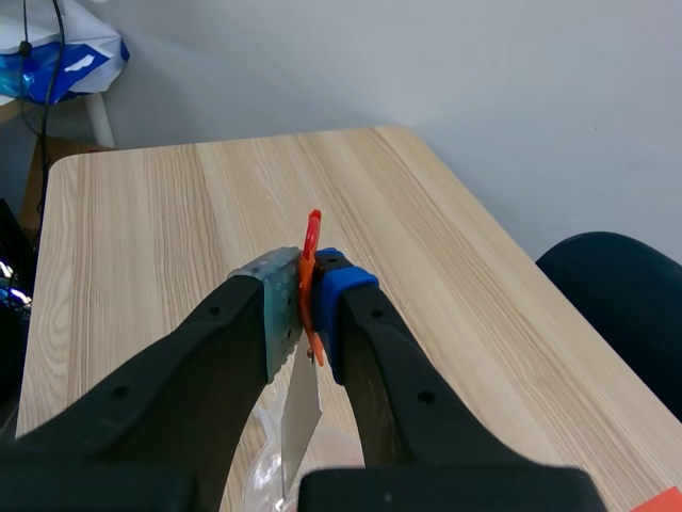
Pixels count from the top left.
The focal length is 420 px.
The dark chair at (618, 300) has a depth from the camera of 50.0cm.
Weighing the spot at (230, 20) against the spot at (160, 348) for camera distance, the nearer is the spot at (160, 348).
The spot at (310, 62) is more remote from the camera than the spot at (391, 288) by 24.5cm.
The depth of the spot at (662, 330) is 46.6cm.
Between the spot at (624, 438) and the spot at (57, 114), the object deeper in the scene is the spot at (57, 114).
